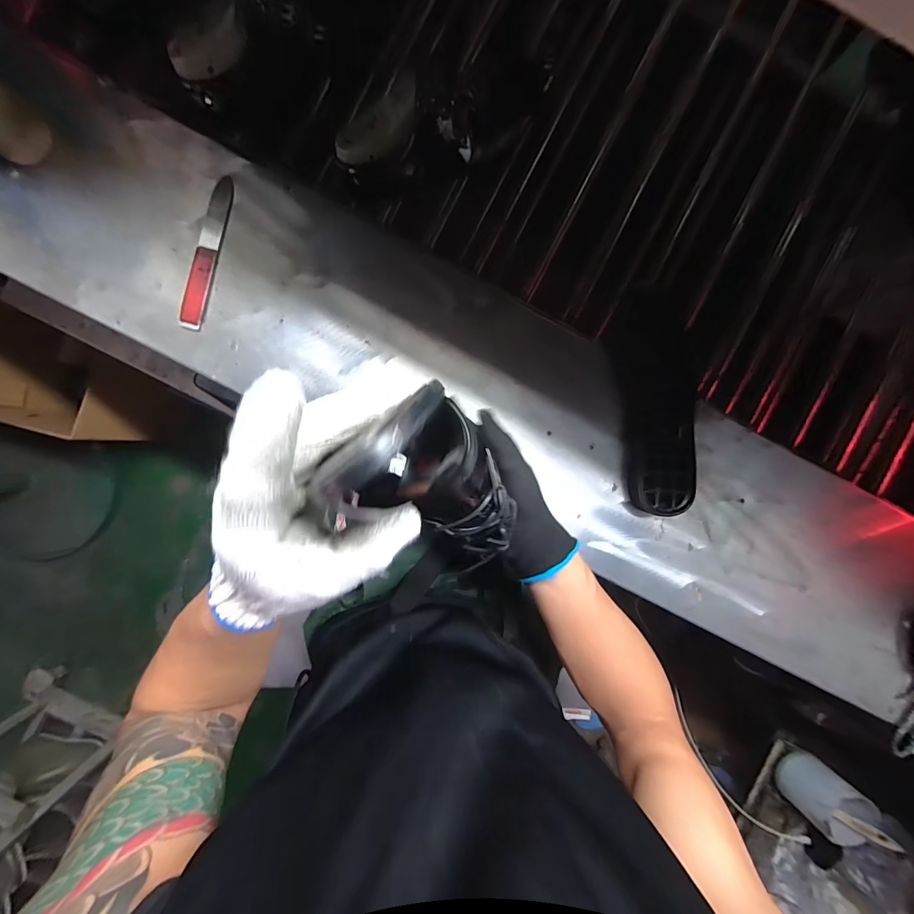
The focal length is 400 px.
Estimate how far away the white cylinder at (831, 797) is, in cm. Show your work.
Edge pixels: (775, 767), (865, 841)
Physical span across the line of sight ≈ 19.7 cm
Apparent span = sqrt((865 - 775)^2 + (841 - 767)^2) = 117 px
Distance = focal length * physical span / apparent span = 400 * 19.7 / 117 = 67.4 cm
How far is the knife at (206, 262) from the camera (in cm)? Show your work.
Edge pixels: (226, 175), (188, 329)
Physical span across the line of sight ≈ 17.1 cm
Apparent span = sqrt((226 - 188)^2 + (329 - 175)^2) = 159 px
Distance = focal length * physical span / apparent span = 400 * 17.1 / 159 = 43.0 cm
